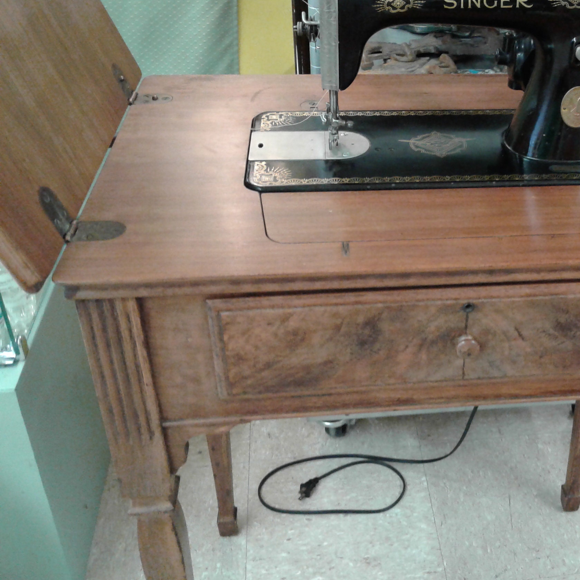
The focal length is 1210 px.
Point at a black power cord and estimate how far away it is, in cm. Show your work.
Pixel: (358, 462)
Endpoints: (260, 501), (463, 442)
Span in the image = √((463 − 260)² + (501 − 442)²) = 211 px
Real span ≈ 28.9 cm
Distance from the camera = focal length × real span / span in the image = 1210 × 28.9 / 211 = 165.7 cm
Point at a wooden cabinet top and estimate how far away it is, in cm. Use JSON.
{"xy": [416, 227], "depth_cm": 112.7}
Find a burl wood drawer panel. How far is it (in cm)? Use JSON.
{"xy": [442, 334], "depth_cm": 112.7}
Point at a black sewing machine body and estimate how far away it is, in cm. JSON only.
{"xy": [533, 53], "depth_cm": 122.7}
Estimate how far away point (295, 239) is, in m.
1.102
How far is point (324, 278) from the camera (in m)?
1.071
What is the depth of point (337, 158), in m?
1.223
